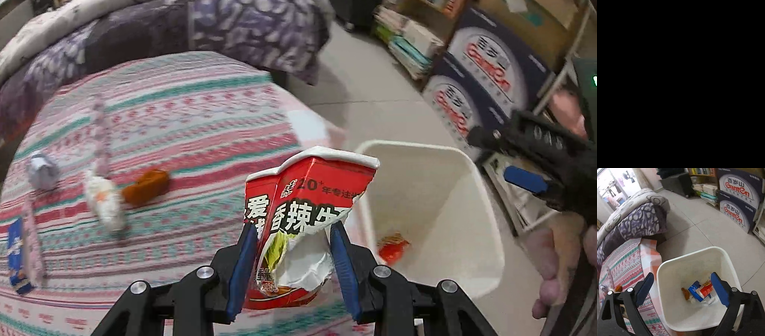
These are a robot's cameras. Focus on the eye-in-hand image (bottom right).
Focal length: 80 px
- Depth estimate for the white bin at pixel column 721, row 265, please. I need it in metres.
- Close to 0.252 metres.
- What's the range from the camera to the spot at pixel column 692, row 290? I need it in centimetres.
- I'd say 36.5 centimetres.
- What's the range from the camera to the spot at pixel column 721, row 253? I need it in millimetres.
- About 217 millimetres.
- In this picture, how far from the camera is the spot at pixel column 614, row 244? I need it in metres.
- Close to 0.426 metres.
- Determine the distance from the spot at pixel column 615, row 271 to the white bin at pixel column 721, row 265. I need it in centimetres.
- My estimate is 50.1 centimetres.
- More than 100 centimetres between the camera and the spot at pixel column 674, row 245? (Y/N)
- N
